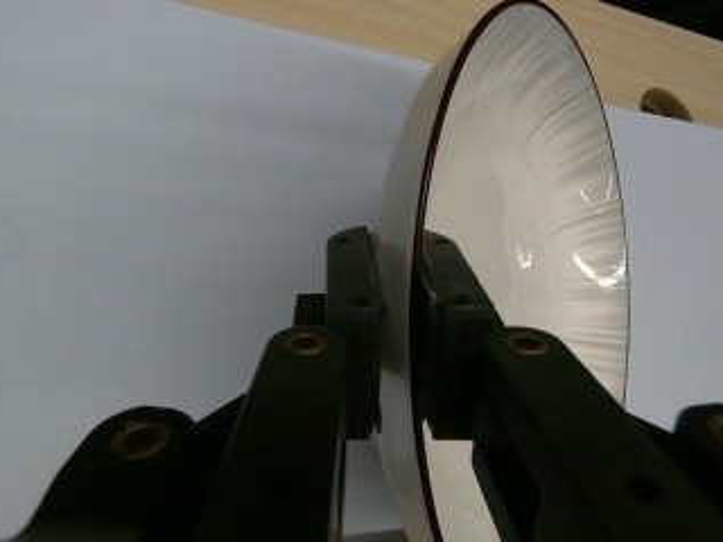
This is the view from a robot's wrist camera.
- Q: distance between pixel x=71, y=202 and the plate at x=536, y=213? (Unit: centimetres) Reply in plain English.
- About 17.3 cm.
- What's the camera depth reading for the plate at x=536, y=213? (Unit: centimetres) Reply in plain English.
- Around 19.5 cm.
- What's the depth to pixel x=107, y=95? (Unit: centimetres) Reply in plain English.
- Its depth is about 18.4 cm.
